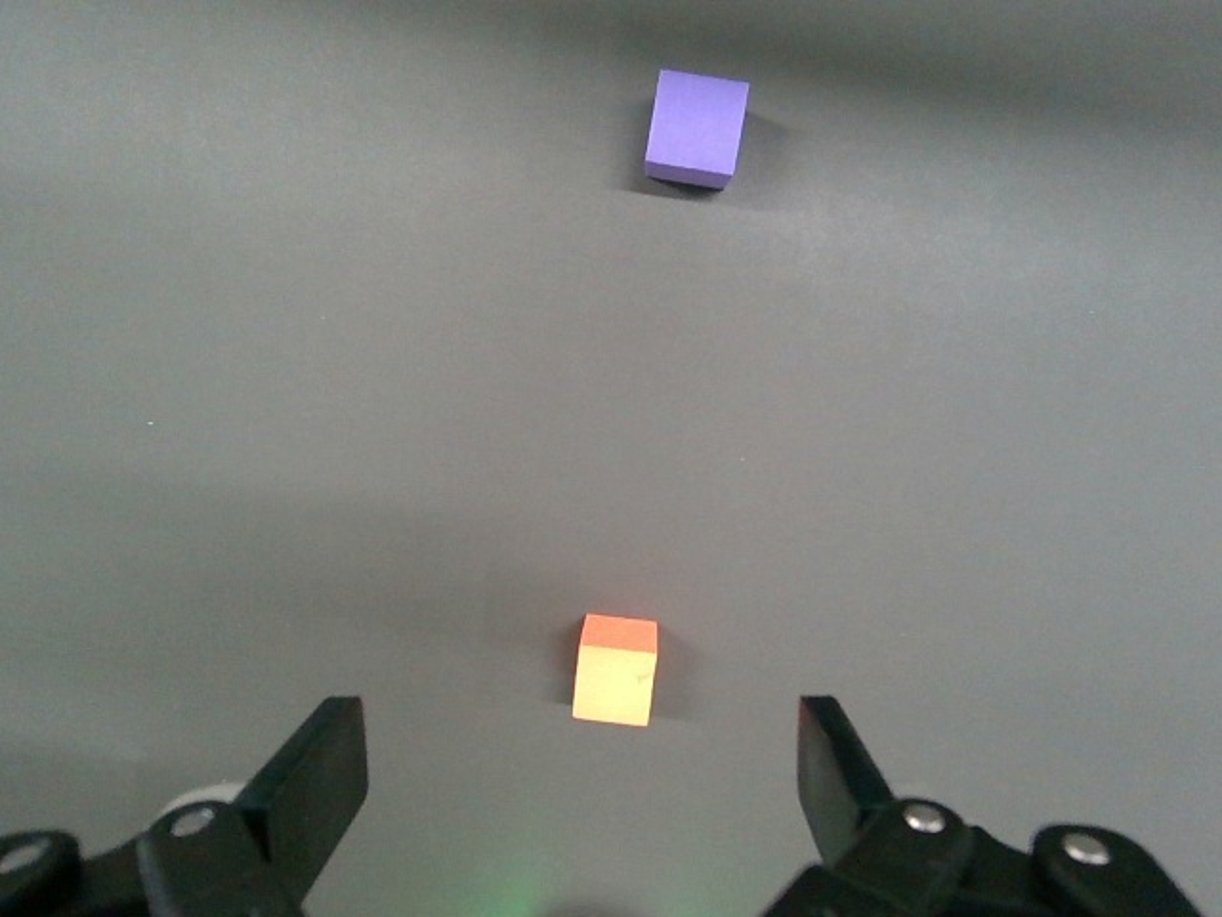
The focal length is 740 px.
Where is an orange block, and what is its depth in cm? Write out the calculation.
Location: (617, 658)
Endpoints: (609, 720), (622, 618)
Size in the image = √((622 - 609)² + (720 - 618)²) = 103 px
Physical size ≈ 8.1 cm
Distance = focal length × physical size / size in the image = 740 × 8.1 / 103 = 58.2 cm
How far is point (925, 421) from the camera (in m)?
0.59
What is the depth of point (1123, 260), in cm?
55.8
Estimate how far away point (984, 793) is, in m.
0.65
